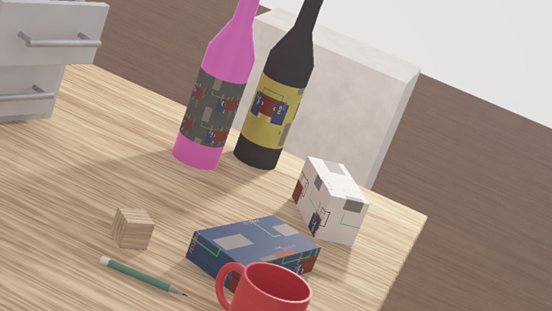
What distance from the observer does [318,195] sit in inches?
61.69

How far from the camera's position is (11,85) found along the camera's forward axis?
1501 mm

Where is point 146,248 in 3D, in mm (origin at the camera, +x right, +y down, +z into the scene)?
(-165, 119, 1331)

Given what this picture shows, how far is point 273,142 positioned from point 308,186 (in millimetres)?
135

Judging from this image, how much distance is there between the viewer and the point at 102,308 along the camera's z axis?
3.840 feet

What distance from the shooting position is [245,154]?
1.72m

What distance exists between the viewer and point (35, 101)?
1556mm

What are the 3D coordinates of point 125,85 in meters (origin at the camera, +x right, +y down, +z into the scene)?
(-0.270, -0.126, 1.874)

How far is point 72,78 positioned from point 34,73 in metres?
0.29

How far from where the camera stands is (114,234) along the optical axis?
132.6 cm

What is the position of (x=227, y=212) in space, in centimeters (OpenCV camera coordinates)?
(-7.0, 8.3, 152.6)

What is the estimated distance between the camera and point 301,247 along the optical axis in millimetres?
1405

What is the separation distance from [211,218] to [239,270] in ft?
0.94

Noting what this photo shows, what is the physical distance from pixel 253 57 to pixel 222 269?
469mm

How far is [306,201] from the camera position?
160.3 centimetres

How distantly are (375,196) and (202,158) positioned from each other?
0.34 metres

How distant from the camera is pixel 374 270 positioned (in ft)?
4.98
